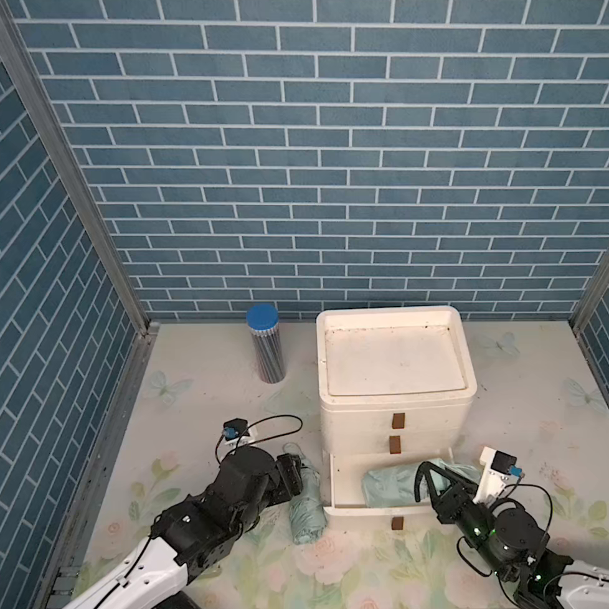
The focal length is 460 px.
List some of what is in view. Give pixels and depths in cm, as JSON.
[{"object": "blue lid pencil tube", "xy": [262, 319], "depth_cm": 96.1}]
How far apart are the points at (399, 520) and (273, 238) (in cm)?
67.7
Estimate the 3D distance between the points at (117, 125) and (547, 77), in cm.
79.9
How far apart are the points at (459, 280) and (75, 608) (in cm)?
101.1
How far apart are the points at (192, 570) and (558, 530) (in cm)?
69.4
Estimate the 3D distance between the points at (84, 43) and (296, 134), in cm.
37.8
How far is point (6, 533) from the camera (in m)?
0.76
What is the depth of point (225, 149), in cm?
91.5
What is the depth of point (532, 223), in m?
1.05
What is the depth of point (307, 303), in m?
1.24
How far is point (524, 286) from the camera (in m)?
1.19
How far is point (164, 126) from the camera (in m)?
0.88
